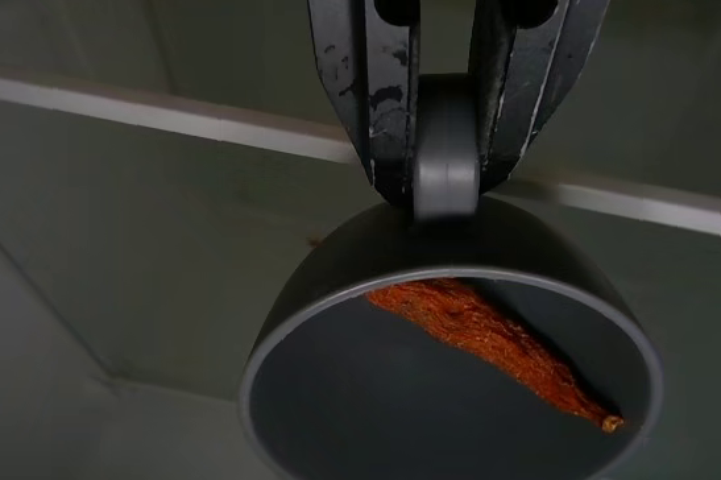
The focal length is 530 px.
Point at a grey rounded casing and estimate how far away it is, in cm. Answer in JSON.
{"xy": [385, 420], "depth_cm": 16.5}
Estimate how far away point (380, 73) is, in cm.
7.0
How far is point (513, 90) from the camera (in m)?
0.07
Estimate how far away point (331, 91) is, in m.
0.07
